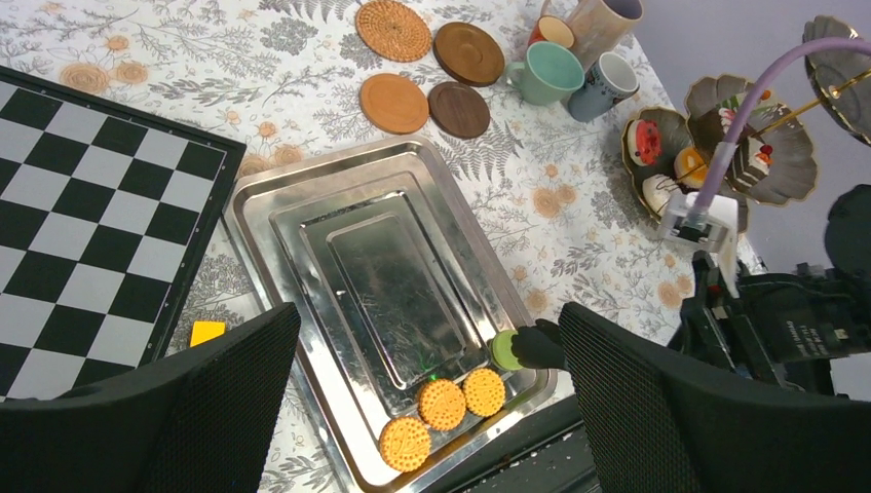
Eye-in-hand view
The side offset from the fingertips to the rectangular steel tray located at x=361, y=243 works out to 0.081 meters left.
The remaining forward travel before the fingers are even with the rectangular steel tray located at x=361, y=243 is 0.231 meters.
